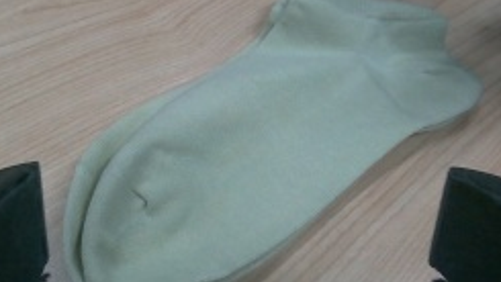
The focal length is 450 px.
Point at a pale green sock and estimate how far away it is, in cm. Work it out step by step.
Location: (217, 168)
Endpoints: (206, 78), (310, 220)
Span in pixels = sqrt((310 - 206)^2 + (220 - 78)^2) = 176 px
Real span ≈ 7.0 cm
Depth = focal length * real span / span in pixels = 450 * 7.0 / 176 = 17.9 cm
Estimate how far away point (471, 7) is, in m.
0.245
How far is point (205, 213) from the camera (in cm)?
16.4
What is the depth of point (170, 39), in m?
0.208
